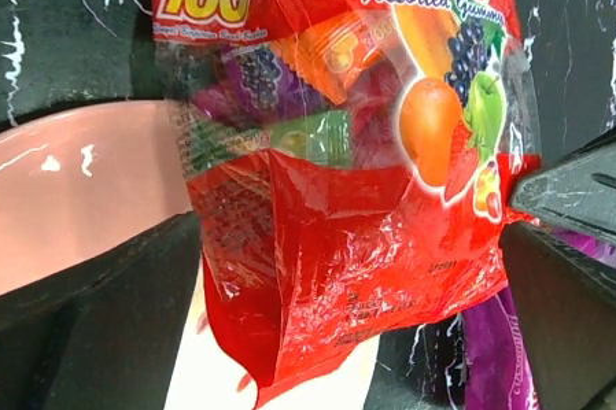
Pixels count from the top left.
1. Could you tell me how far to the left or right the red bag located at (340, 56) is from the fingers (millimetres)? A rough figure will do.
4 mm left
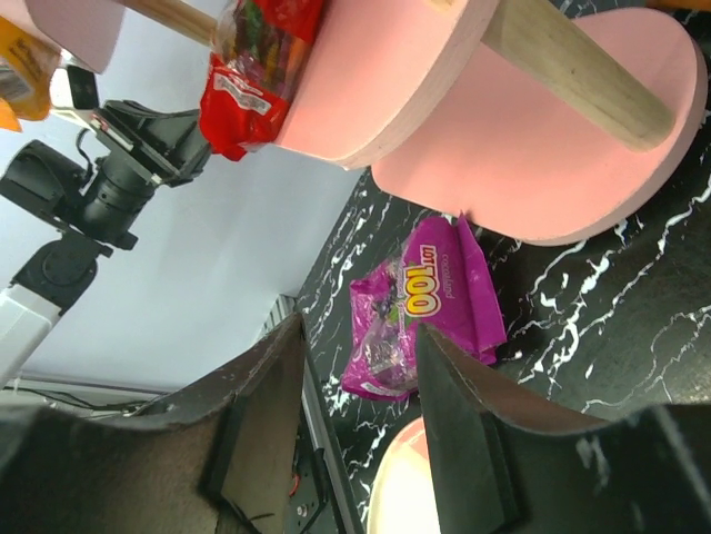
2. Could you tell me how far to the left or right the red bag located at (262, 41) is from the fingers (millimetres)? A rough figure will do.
70 mm left
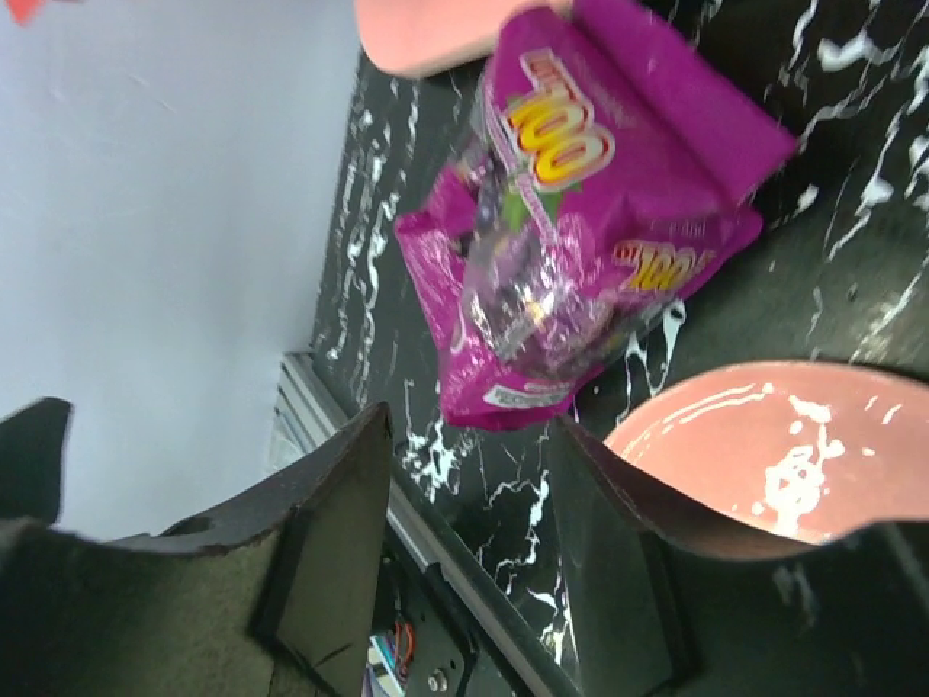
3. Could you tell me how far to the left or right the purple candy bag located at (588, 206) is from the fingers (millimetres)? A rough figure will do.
42 mm right
